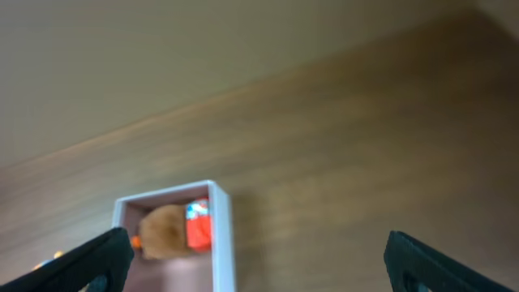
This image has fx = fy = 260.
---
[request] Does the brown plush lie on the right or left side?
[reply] left
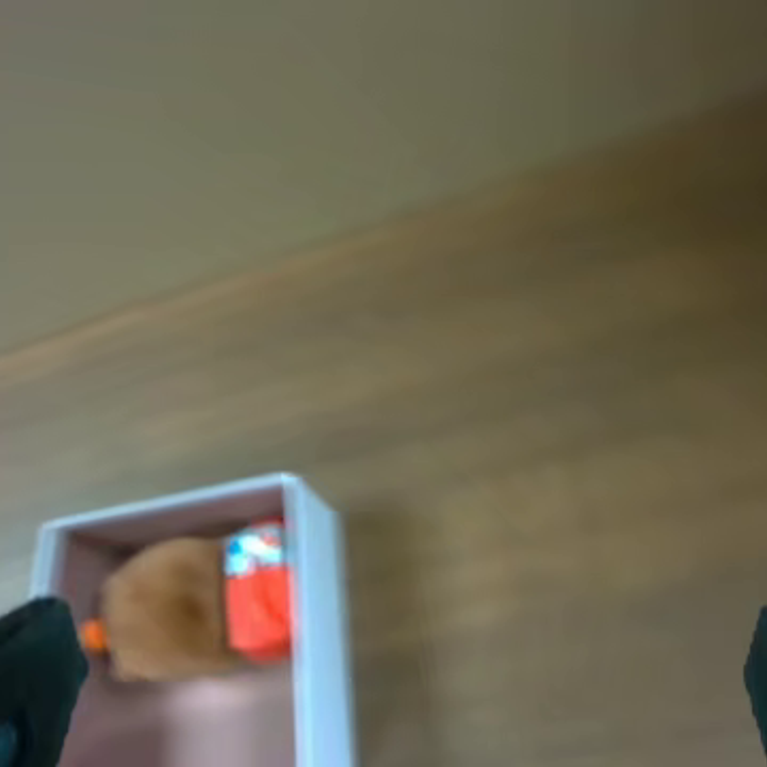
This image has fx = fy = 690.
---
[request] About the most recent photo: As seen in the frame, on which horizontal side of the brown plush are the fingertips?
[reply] right
